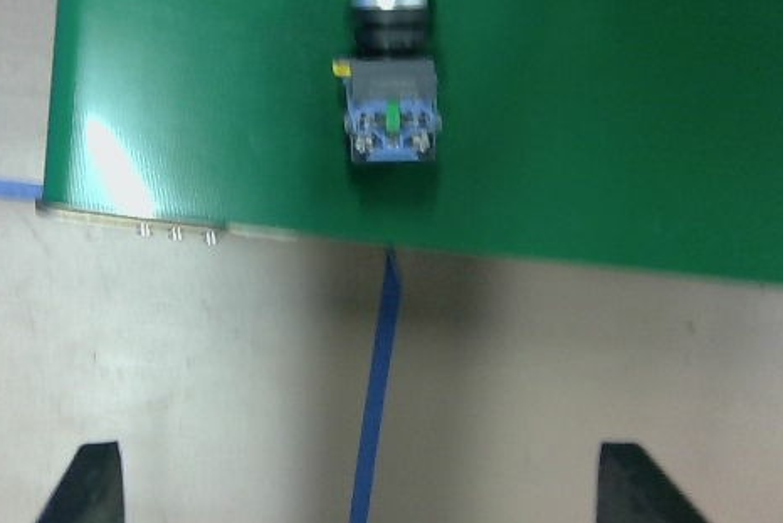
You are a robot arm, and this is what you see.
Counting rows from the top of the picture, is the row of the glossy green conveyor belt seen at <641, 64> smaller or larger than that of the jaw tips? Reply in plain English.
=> The row number is smaller for the glossy green conveyor belt seen at <641, 64>.
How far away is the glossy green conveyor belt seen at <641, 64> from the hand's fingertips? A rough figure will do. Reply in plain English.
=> Measured at the fingertips, my distance to the glossy green conveyor belt seen at <641, 64> is 24 cm.
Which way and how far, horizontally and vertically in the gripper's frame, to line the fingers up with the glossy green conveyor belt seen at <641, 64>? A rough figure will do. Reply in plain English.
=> To line the gripper up with the glossy green conveyor belt seen at <641, 64> in its own frame, it should move 13 cm to the right and 9 cm up.
